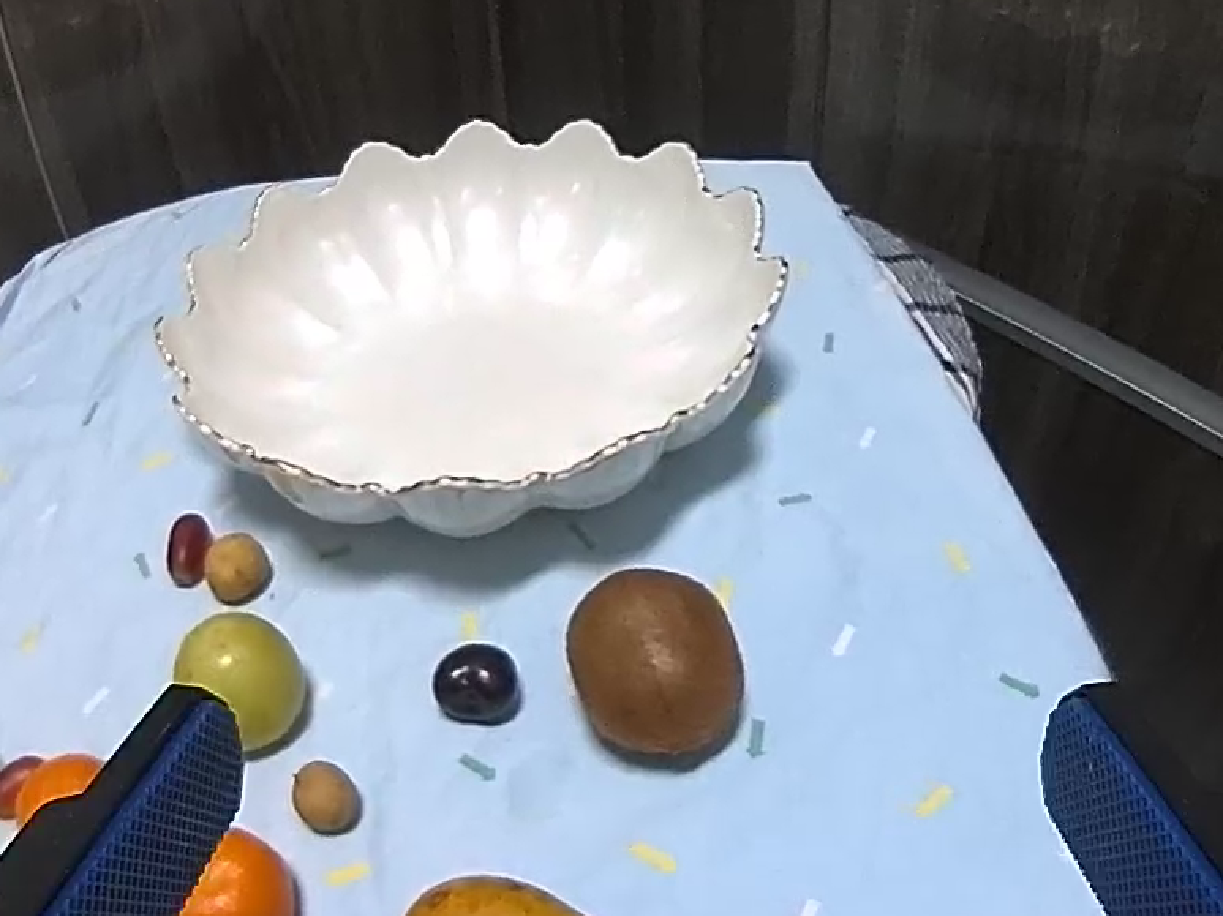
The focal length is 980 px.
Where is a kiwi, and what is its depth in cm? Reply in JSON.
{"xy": [647, 641], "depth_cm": 29.6}
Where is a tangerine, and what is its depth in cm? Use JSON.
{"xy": [244, 905], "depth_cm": 24.0}
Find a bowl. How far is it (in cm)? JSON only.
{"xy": [471, 335], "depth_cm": 48.8}
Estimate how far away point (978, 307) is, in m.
0.610
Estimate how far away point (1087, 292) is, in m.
0.547
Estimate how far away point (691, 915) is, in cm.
26.5
